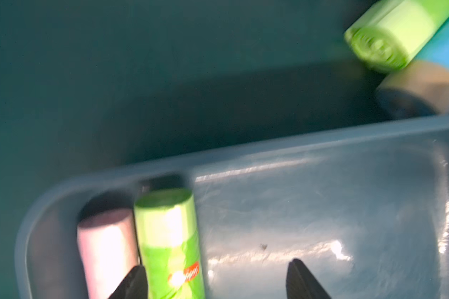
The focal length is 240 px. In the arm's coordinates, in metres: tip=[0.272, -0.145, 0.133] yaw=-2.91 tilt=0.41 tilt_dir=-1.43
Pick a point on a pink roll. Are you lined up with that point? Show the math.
Pink roll: at (107, 237)
Where the gripper would land: (208, 179)
Error right in the image ≈ -0.078 m
Error up in the image ≈ -0.031 m
Image right, in the arm's axes = (cos(yaw), sin(yaw)) = (cos(-2.91), sin(-2.91)) = (-0.973, -0.230)
Image up, in the arm's axes = (-sin(yaw), cos(yaw)) = (0.230, -0.973)
Move = error right * image right + error up * image up = -0.078 * (-0.973, -0.230) + (-0.031) * (0.230, -0.973) = (0.069, 0.048) m
Target = tip + move = (0.272, -0.145) + (0.069, 0.048) = (0.341, -0.097) m
Distance to move = sqrt(0.069^2 + 0.048^2) = 0.084 m
Lined up (within 0.02 m)? 0.084 >= 0.02, so no
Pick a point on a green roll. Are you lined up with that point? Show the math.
Green roll: at (400, 22)
Where the gripper would land: (208, 179)
Error right in the image ≈ 0.138 m
Error up in the image ≈ 0.115 m
Image right, in the arm's axes = (cos(yaw), sin(yaw)) = (cos(-2.91), sin(-2.91)) = (-0.973, -0.230)
Image up, in the arm's axes = (-sin(yaw), cos(yaw)) = (0.230, -0.973)
Move = error right * image right + error up * image up = 0.138 * (-0.973, -0.230) + 0.115 * (0.230, -0.973) = (-0.108, -0.144) m
Target = tip + move = (0.272, -0.145) + (-0.108, -0.144) = (0.164, -0.289) m
Distance to move = sqrt((-0.108)^2 + (-0.144)^2) = 0.180 m
Lined up (within 0.02 m)? 0.180 >= 0.02, so no
